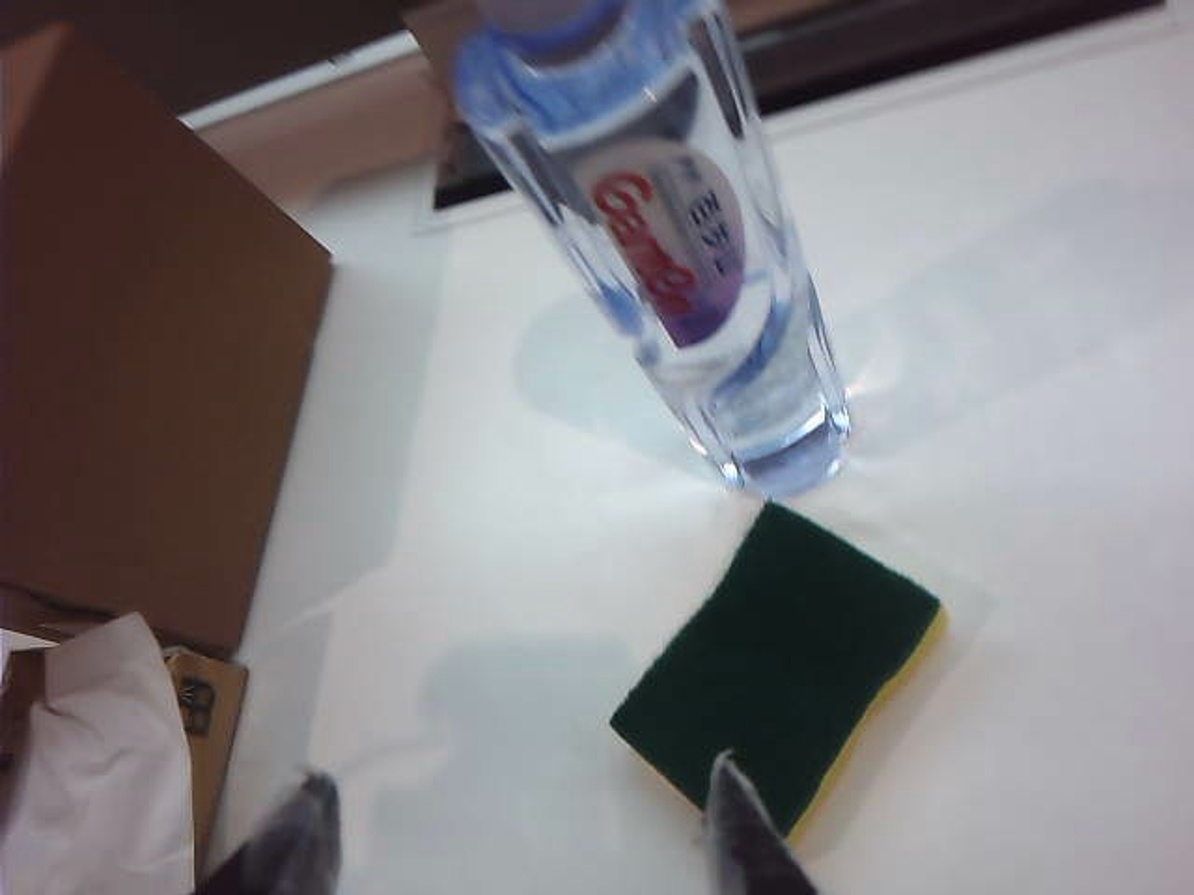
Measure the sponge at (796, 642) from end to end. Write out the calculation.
Physical size ≈ 10.0 cm
Opposite edges: (686, 796), (861, 554)
Size in pixels = √((861 − 686)² + (796 − 554)²) = 299 px
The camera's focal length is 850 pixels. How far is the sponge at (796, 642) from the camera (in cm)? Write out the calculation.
Distance = focal length × physical size / size in pixels = 850 × 10.0 / 299 = 28.4 cm
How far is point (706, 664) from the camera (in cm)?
29.7
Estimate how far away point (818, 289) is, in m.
0.375
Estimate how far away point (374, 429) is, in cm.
44.2
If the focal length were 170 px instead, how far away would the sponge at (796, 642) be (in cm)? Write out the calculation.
Distance = focal length × physical size / size in pixels = 170 × 10.0 / 299 = 5.7 cm
